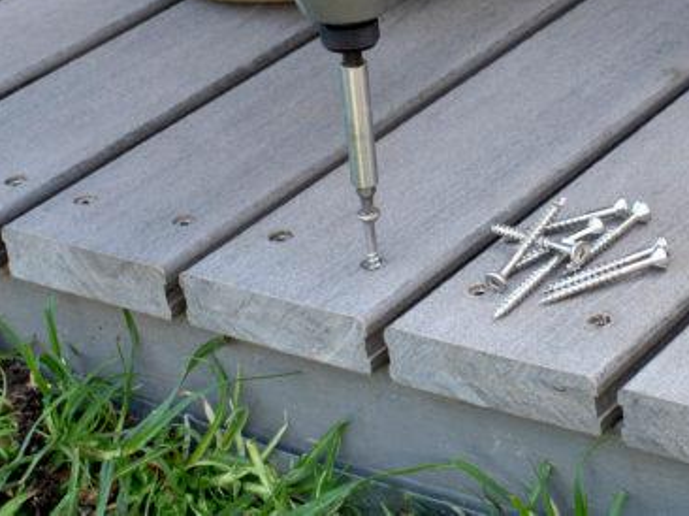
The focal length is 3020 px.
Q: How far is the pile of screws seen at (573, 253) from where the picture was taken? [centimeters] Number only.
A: 117.0
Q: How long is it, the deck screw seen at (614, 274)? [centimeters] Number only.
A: 5.1
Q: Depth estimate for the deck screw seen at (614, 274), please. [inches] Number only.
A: 45.6
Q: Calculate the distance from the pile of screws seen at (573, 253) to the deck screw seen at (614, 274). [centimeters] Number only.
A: 2.1
